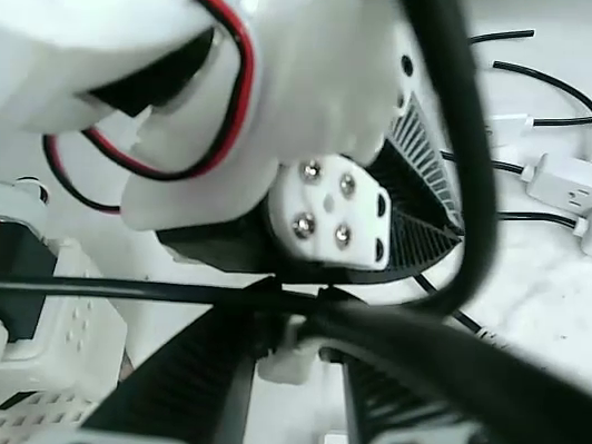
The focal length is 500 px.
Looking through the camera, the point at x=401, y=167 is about 13.6 cm away.
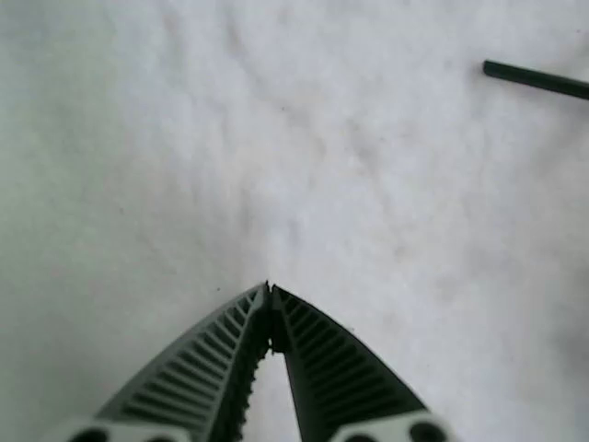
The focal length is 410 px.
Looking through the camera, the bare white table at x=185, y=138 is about 13.9 cm away.
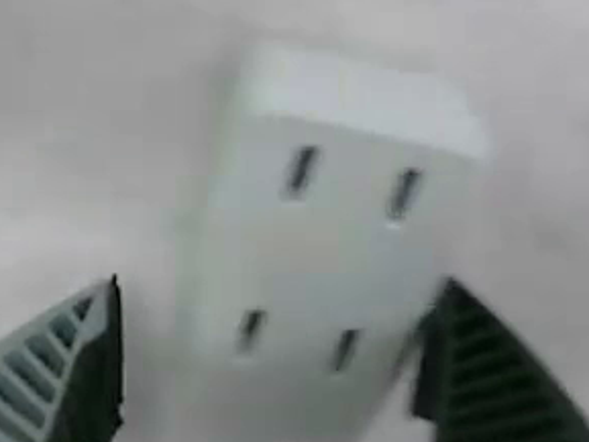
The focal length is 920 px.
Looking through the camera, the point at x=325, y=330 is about 11.6 cm away.
